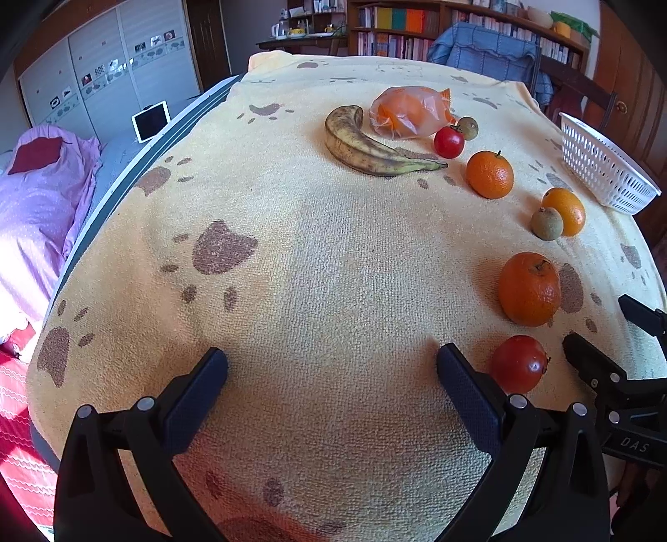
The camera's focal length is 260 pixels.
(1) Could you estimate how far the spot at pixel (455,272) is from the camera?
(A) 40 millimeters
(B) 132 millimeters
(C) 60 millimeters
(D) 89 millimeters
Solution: B
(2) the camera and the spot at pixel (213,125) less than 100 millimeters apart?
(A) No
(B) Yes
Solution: A
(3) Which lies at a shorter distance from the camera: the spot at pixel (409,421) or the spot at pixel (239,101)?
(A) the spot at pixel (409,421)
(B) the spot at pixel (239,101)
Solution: A
